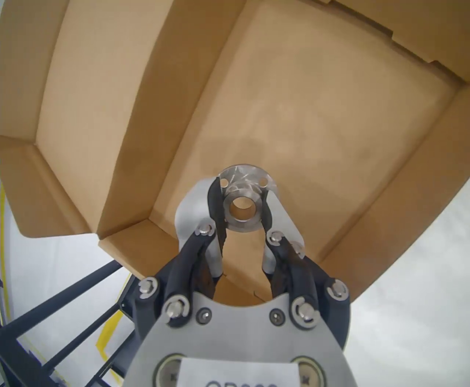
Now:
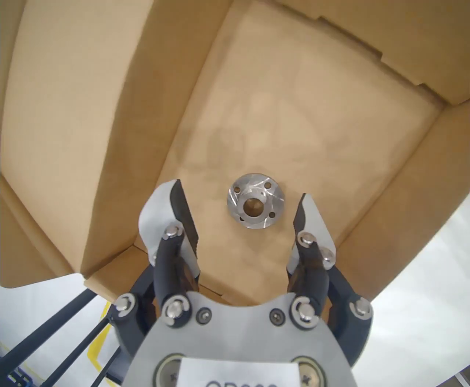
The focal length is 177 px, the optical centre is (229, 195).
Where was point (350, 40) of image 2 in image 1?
[363, 21]
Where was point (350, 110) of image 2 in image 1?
[364, 87]
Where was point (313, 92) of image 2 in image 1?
[327, 70]
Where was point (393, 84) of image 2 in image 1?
[407, 62]
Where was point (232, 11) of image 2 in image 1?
out of view
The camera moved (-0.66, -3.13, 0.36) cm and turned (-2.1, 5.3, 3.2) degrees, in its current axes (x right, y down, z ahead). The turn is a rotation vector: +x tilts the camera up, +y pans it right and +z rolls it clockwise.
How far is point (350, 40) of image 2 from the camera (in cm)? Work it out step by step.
Match in image 1: (363, 21)
Lens distortion: too large to triangulate
Estimated depth ≈ 13.2 cm
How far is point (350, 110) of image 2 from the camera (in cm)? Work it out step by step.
Match in image 1: (364, 87)
Lens distortion: too large to triangulate
Estimated depth ≈ 14.6 cm
